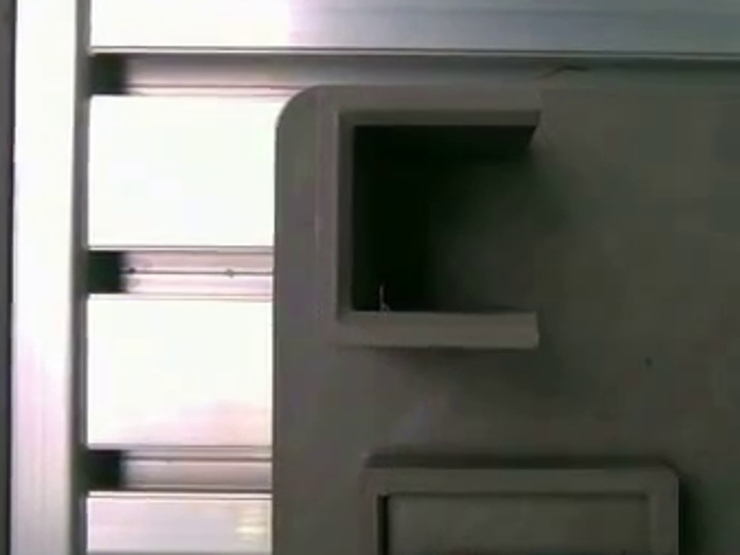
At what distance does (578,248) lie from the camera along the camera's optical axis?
0.164 metres

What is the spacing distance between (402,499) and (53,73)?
0.359 feet

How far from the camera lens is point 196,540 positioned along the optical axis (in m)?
0.179

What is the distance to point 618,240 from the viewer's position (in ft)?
0.536

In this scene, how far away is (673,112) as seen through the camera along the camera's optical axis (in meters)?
0.163

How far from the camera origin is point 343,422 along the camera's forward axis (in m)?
0.168

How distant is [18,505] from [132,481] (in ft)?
0.075

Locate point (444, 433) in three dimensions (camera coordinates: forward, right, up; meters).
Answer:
(0.166, 0.015, -0.030)

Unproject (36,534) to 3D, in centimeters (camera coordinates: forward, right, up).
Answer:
(18.3, -6.7, -5.2)

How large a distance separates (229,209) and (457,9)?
61mm

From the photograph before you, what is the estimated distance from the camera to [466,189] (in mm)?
166

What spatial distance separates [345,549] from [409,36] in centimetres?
10.2

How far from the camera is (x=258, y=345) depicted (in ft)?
0.583

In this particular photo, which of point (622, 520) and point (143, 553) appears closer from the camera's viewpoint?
point (622, 520)

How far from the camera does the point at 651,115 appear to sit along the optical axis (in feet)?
0.535

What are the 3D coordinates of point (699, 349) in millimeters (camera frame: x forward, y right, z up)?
(162, 64, -14)

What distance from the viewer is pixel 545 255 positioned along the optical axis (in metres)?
0.165

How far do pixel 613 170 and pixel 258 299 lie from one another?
0.075 meters

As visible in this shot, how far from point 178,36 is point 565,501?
4.66 inches

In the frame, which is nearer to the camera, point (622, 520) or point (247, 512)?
point (622, 520)
